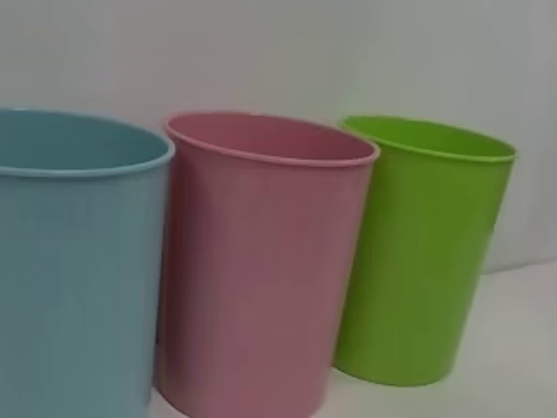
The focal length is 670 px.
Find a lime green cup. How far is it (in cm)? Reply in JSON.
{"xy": [418, 247], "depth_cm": 58.2}
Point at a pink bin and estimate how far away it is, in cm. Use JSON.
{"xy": [258, 267], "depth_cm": 47.6}
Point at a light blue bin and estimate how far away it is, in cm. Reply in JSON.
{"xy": [34, 291], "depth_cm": 38.1}
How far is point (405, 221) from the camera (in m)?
0.575
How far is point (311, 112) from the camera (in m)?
0.651
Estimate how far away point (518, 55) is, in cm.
79.4
